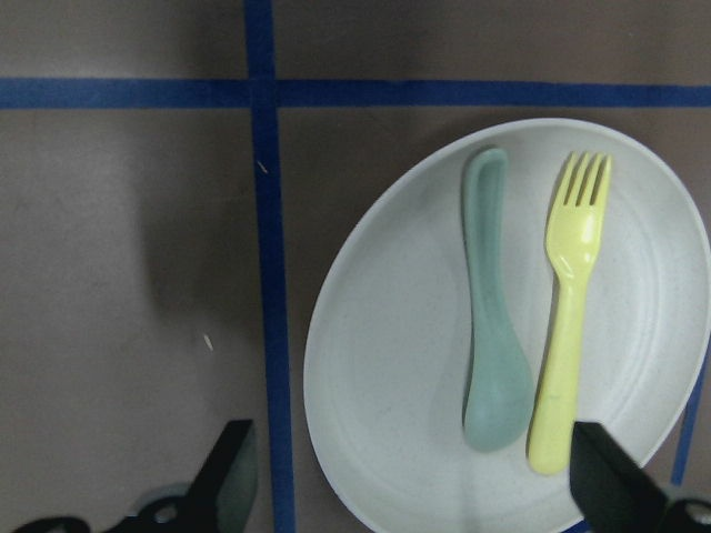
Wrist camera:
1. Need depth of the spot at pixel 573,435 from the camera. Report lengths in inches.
about 5.6 inches
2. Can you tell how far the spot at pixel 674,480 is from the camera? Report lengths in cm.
about 32.4 centimetres
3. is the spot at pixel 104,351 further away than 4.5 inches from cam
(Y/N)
Y
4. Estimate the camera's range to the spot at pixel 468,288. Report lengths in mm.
about 243 millimetres
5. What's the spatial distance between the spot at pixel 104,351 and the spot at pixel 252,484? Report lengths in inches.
about 3.9 inches
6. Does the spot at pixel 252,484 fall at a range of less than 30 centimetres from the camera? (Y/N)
Y
